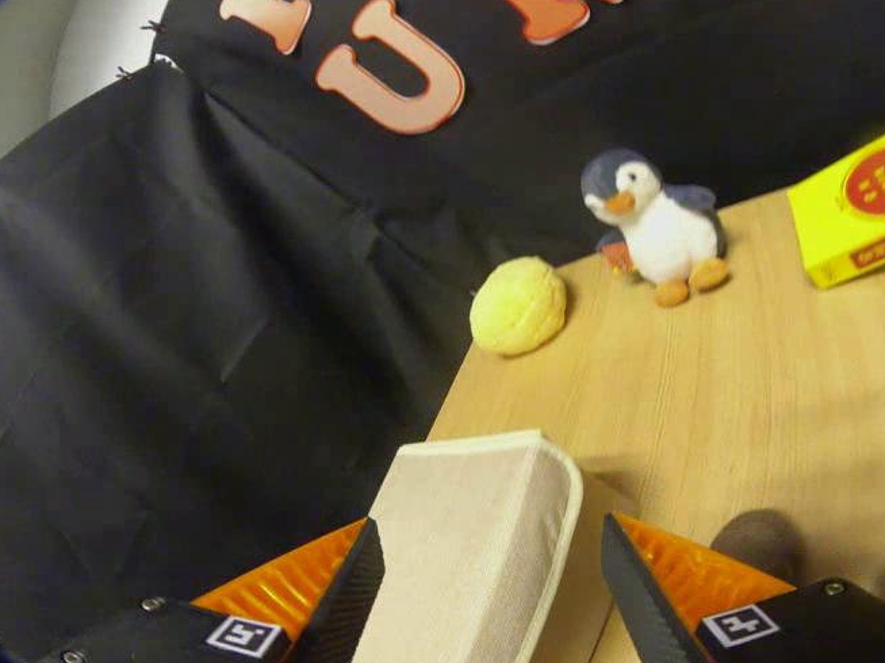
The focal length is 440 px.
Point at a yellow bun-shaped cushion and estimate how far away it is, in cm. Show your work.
Location: (521, 296)
Opposite edges: (471, 306), (564, 306)
Size in the image = 564 − 471 = 93 px
Physical size ≈ 14.7 cm
Distance = focal length × physical size ÷ size in the image = 440 × 14.7 ÷ 93 = 69.5 cm
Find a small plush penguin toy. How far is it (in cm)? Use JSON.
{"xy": [661, 213], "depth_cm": 51.9}
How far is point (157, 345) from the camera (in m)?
0.806
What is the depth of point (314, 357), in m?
1.044
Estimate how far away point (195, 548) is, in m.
0.732
